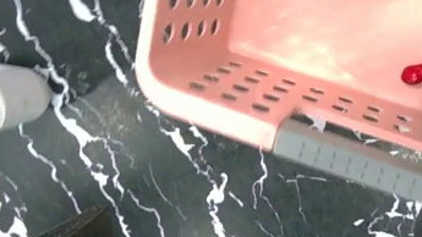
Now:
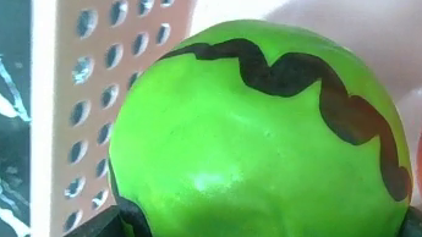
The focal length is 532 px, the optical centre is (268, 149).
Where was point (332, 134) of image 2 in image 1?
out of view
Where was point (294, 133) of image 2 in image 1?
out of view
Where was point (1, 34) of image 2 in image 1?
out of view
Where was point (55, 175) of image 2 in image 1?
out of view
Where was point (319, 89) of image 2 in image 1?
out of view
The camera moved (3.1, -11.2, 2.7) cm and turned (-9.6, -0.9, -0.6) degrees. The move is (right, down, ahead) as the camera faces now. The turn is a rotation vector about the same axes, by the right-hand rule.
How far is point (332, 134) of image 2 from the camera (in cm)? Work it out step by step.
Match in image 1: out of view, so can't triangulate
Estimated depth ≈ 11.0 cm
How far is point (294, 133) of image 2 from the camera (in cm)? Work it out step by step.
Match in image 1: out of view, so can't triangulate
Estimated depth ≈ 10.8 cm
